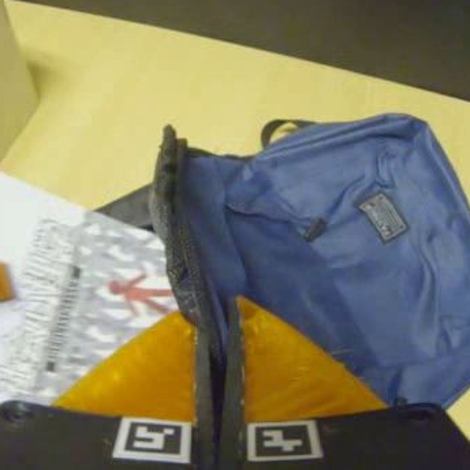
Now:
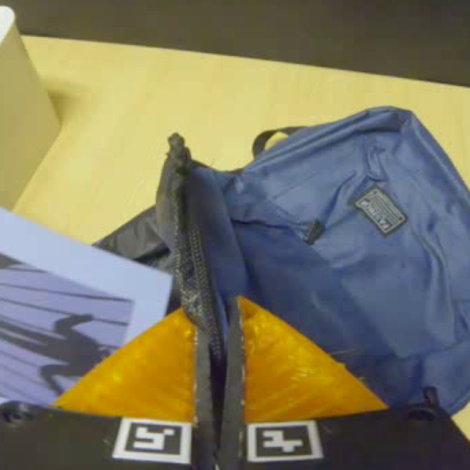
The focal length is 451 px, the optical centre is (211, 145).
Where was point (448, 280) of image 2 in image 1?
[438, 295]
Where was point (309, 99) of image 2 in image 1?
[304, 94]
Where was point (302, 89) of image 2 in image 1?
[298, 84]
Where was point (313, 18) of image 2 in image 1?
[320, 13]
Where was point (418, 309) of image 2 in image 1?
[404, 326]
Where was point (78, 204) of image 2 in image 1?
[52, 190]
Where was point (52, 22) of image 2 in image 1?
out of view
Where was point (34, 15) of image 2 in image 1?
out of view
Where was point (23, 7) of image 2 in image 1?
out of view
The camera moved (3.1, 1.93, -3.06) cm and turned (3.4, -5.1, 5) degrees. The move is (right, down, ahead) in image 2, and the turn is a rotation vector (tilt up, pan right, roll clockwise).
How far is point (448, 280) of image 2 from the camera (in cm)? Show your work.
Same point in image 1: (438, 295)
Lens distortion: too large to triangulate
Depth ≈ 34.9 cm
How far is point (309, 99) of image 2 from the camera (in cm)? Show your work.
Same point in image 1: (304, 94)
Lens distortion: too large to triangulate
Depth ≈ 57.9 cm
